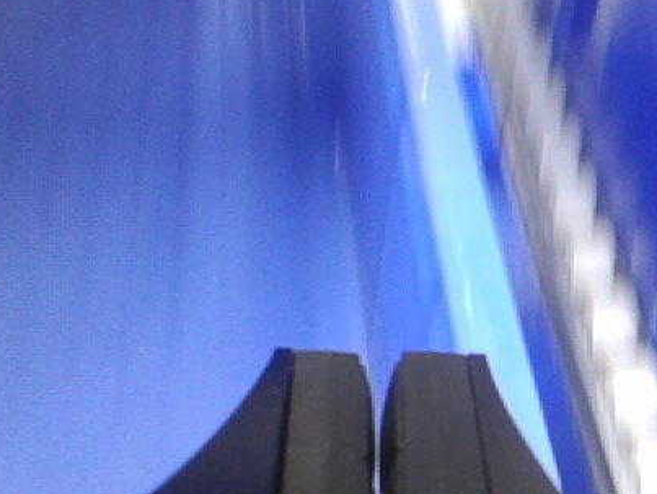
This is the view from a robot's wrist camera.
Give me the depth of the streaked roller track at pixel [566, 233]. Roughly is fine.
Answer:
Looks like 43 cm.
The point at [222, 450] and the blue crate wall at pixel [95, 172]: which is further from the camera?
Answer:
The blue crate wall at pixel [95, 172], it's more distant.
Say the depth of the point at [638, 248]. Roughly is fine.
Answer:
40 cm, roughly.
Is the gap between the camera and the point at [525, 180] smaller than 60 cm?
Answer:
Yes
